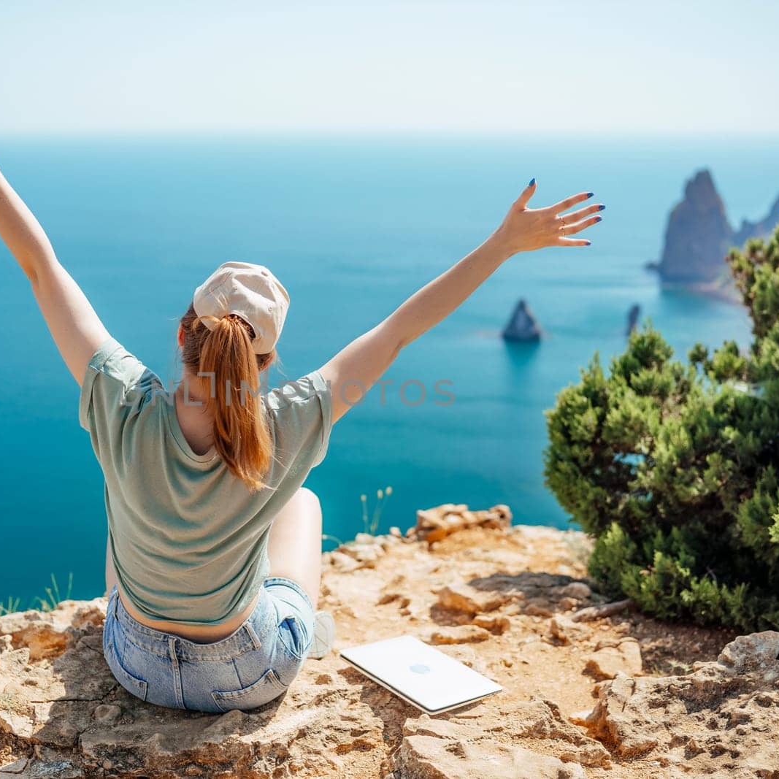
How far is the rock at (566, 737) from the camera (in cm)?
207.2
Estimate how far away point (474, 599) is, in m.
3.50
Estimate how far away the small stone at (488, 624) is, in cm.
327.1
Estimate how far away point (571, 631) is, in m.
3.13
